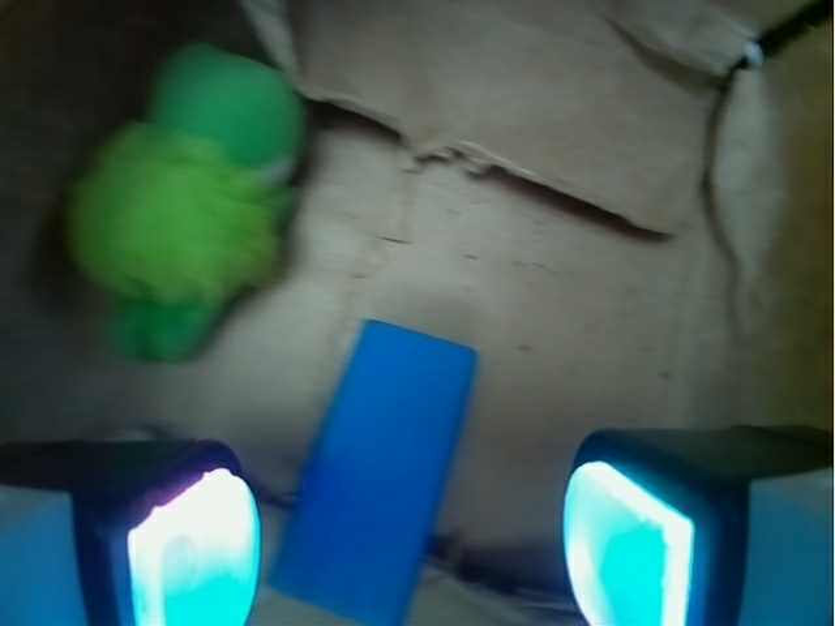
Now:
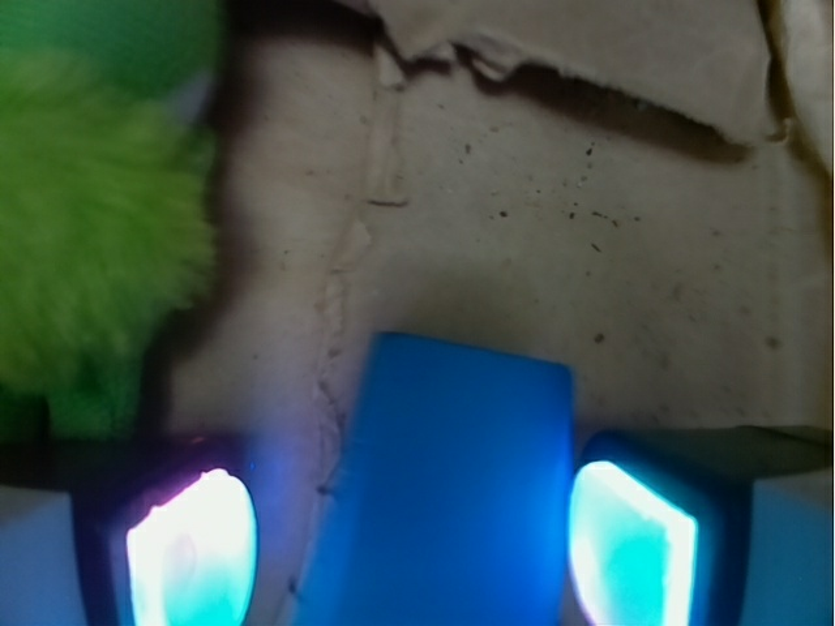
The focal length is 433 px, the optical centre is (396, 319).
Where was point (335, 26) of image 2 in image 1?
[383, 127]
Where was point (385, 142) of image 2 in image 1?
[401, 203]
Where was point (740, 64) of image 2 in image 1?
[665, 170]
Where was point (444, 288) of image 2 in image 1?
[423, 299]
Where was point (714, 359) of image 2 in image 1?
[614, 379]
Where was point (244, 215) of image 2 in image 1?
[307, 236]
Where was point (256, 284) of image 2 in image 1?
[306, 278]
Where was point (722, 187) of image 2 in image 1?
[640, 258]
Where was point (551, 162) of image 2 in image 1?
[510, 227]
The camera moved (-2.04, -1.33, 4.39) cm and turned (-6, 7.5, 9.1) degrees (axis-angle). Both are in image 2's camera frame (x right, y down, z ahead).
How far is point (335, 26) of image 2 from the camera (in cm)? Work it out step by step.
Match in image 1: (383, 127)
Lens distortion: too large to triangulate
Depth by eye ≈ 8.6 cm
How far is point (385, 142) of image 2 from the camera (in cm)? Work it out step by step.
Match in image 1: (401, 203)
Lens distortion: small
Without the rotation = (401, 203) rotated by (6, -7.5, -9.1) degrees = (320, 157)
Shift in x = 320 - 385 = -65 px
Pixels from centre = 320 - 396 = -76 px
Depth = (focal length · move right - pixels from centre · move ahead) / shift = (433 · (-2.04) - (-76) · 4.39) / (-65) = (-883.32 - (-333.64)) / (-65) = -549.68 / (-65) = 8.5 cm
